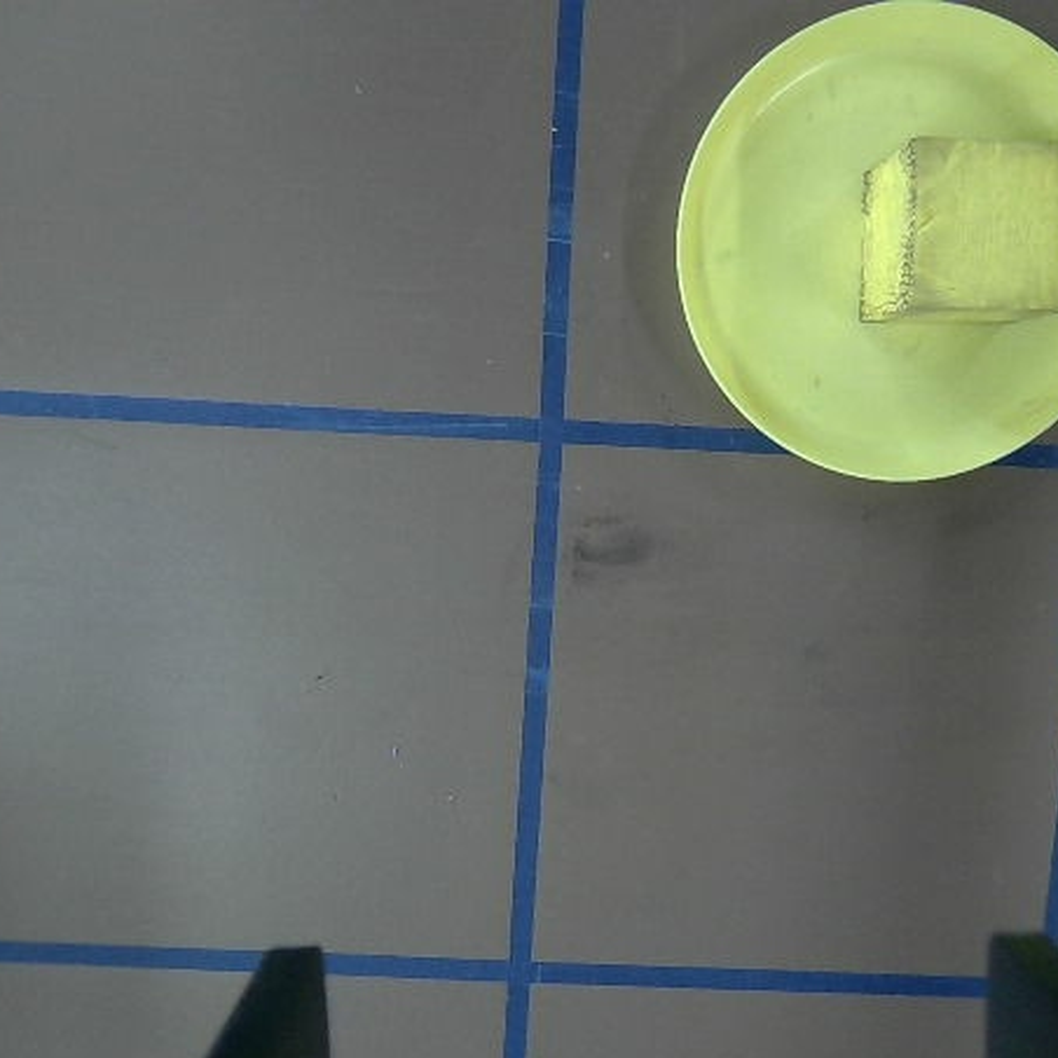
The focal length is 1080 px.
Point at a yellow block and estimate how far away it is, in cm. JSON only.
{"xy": [977, 228], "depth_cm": 39.0}
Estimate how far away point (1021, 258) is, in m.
0.392
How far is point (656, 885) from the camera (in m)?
0.479
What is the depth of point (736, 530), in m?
0.459
